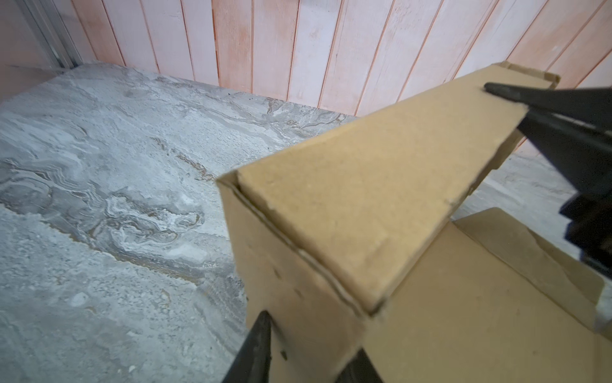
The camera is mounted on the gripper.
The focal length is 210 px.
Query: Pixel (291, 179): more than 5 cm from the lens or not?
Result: yes
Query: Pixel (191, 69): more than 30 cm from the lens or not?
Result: yes
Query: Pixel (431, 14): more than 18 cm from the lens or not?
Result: yes
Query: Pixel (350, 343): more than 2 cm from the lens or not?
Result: yes
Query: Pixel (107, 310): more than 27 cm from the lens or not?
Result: no
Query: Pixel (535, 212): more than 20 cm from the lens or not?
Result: yes
